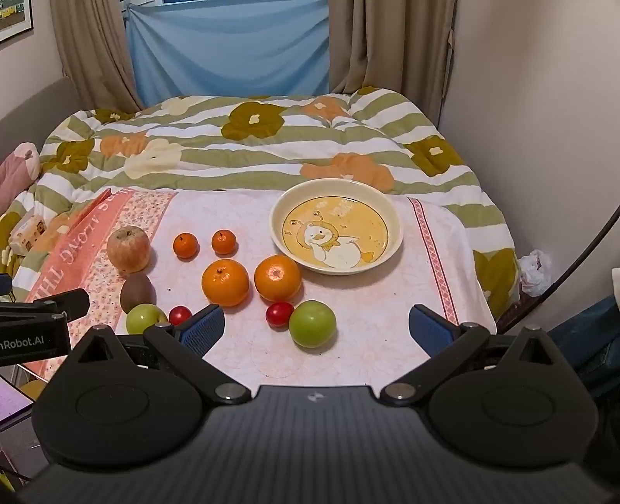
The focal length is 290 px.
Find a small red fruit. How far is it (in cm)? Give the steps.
Pixel: (278, 314)
Opposite edges: (272, 326), (284, 302)
Apparent size = √((284 − 272)² + (326 − 302)²) = 27 px
Physical size ≈ 3.1 cm
Distance = focal length × physical size ÷ apparent size = 290 × 3.1 ÷ 27 = 33.3 cm
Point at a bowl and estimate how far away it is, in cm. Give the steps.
Pixel: (334, 226)
Opposite edges: (270, 226), (401, 226)
Apparent size = 401 − 270 = 131 px
Physical size ≈ 19.2 cm
Distance = focal length × physical size ÷ apparent size = 290 × 19.2 ÷ 131 = 42.5 cm
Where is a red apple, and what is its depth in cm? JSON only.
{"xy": [128, 247], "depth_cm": 34.1}
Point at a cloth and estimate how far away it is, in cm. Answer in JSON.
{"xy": [392, 44], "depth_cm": 107.0}
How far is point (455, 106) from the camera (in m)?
1.208
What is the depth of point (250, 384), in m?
0.283
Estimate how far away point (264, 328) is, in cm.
33.3
